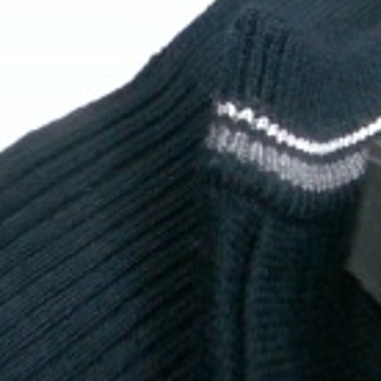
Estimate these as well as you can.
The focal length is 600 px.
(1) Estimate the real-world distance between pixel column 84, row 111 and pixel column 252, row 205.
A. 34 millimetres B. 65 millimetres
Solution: A. 34 millimetres
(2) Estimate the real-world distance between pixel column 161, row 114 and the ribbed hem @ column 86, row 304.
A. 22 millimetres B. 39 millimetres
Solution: B. 39 millimetres
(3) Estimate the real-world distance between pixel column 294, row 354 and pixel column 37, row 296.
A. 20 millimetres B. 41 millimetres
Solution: B. 41 millimetres
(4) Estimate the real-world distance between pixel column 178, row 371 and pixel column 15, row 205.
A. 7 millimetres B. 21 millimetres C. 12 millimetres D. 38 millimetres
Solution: D. 38 millimetres
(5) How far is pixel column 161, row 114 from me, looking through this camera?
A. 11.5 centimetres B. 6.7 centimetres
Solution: A. 11.5 centimetres
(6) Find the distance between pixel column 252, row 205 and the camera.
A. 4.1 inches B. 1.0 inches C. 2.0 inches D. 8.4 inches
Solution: A. 4.1 inches
